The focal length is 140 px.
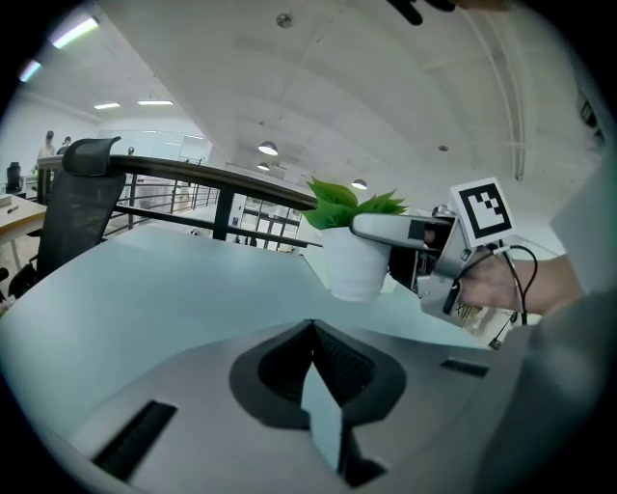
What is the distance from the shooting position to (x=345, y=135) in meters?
3.55

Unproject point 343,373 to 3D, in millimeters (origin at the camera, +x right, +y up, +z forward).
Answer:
(21, -73, 68)

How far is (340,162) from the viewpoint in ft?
16.93

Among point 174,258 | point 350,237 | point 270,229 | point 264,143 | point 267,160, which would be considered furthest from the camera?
point 270,229

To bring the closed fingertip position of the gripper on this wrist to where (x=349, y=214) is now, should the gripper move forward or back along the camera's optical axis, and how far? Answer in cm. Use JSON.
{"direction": "forward", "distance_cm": 6.9}

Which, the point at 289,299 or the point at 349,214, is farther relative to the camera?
the point at 289,299

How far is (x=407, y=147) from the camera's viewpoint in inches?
118.22

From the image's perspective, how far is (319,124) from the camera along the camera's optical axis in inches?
133.04

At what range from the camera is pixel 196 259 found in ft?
1.07

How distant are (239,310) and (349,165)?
20.480 feet

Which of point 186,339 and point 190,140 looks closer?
point 186,339

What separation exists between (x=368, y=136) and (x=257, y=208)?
580.5 cm

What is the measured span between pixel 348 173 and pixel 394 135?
2993 millimetres

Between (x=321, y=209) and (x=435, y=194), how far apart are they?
15.535 feet

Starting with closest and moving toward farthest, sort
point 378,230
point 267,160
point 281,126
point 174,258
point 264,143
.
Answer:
point 378,230 → point 174,258 → point 264,143 → point 281,126 → point 267,160

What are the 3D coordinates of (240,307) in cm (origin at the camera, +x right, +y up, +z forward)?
(-12.7, -10.9, 24.7)

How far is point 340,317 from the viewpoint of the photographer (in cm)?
30.4

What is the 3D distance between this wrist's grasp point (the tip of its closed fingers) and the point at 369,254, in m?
0.10

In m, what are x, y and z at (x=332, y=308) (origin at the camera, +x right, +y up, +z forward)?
(0.057, -0.142, 0.333)

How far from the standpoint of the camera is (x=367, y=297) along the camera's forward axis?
7.24 inches

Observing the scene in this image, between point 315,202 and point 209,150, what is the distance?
5.20 m

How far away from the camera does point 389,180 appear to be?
14.646 ft

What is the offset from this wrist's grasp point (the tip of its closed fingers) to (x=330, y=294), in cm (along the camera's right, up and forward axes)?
(5.2, -7.3, 27.9)

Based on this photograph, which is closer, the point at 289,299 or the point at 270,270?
the point at 289,299

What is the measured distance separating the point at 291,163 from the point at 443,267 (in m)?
6.99

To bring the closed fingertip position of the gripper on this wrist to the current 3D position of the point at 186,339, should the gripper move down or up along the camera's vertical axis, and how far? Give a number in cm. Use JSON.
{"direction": "down", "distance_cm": 7.2}

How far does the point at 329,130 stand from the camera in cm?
353.0
